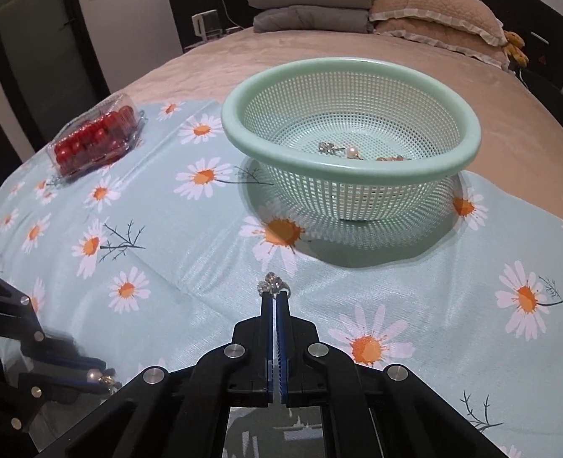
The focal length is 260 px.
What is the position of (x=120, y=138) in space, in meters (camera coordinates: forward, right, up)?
(0.307, -0.232, 0.133)

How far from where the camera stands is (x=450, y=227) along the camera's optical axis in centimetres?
17.1

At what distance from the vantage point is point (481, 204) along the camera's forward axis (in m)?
0.179

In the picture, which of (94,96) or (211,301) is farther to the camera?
(94,96)

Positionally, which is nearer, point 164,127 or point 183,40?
point 164,127

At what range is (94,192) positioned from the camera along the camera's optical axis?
248 mm

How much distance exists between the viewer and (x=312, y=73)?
0.807 feet

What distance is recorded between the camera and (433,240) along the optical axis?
16.8 centimetres

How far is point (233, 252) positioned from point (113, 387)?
0.132 meters

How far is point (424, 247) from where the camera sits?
166mm

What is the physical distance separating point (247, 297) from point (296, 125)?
0.196 m

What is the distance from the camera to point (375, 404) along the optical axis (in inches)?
2.45

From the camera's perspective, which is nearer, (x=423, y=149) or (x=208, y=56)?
(x=423, y=149)

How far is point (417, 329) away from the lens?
0.135 metres

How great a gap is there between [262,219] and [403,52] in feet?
2.528

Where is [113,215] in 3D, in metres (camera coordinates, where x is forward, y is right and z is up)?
(0.226, -0.172, 0.015)

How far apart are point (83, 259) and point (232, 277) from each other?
154 millimetres

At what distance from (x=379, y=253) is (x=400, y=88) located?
7.24 inches

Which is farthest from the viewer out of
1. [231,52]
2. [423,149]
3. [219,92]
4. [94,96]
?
[94,96]

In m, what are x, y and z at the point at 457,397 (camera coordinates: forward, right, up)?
(0.102, 0.106, -0.098)

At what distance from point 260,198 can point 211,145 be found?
0.114 m

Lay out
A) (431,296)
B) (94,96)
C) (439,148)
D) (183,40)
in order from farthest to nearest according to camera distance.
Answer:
(183,40) → (94,96) → (439,148) → (431,296)

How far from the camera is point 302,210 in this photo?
20.7cm
